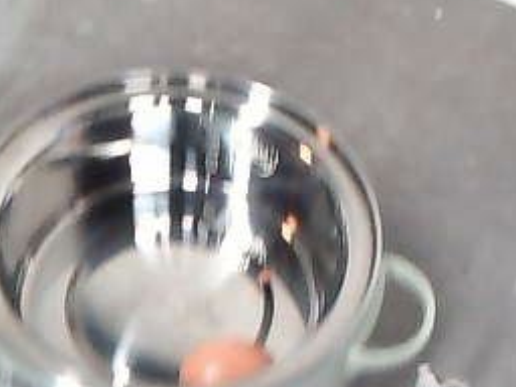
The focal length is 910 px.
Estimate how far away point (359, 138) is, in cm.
72.0
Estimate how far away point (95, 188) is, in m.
0.579
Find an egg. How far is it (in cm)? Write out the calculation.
Location: (220, 361)
Edges: (179, 374), (263, 346)
Size in pixels = sqrt((263 - 179)**2 + (374 - 346)**2) = 89 px
Actual size ~ 5.4 cm
Depth = focal length * actual size / size in pixels = 910 * 5.4 / 89 = 55.2 cm
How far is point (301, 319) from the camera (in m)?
0.576
